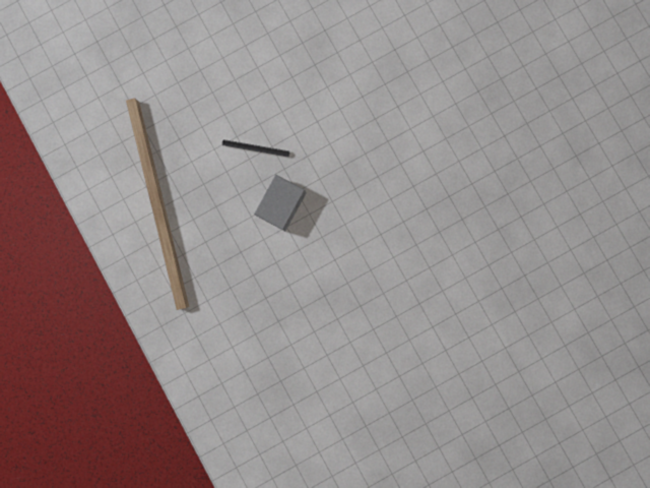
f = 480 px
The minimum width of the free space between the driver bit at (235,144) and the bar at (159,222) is 7.8 cm.
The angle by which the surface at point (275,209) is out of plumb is 90°.
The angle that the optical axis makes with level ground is 87°.
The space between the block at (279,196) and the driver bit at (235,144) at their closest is 2.4 cm.
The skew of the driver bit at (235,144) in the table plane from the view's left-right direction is 10°.
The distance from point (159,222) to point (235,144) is 11.7 cm.
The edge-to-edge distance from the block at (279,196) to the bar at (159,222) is 9.6 cm.
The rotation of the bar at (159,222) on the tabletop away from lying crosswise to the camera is 75°.
